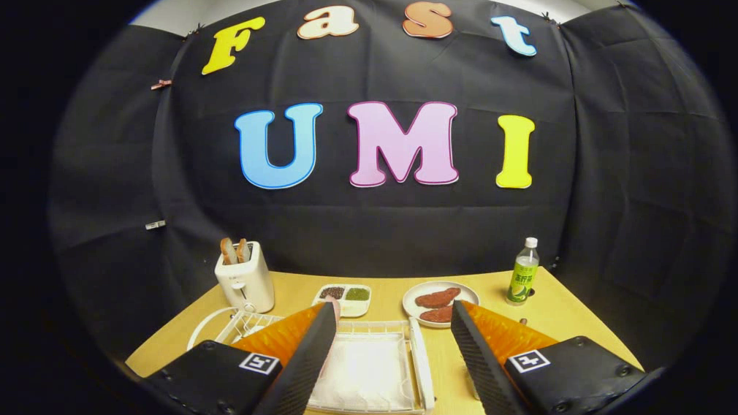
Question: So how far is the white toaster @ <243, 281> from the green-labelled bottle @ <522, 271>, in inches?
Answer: Looks like 26.5 inches.

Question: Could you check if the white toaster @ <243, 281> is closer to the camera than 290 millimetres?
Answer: no

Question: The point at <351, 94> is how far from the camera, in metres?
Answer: 0.694 metres.

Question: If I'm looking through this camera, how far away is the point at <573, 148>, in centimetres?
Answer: About 70.4 centimetres.

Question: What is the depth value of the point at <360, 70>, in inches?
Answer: 26.6 inches from the camera.

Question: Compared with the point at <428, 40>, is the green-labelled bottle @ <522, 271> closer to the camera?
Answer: yes

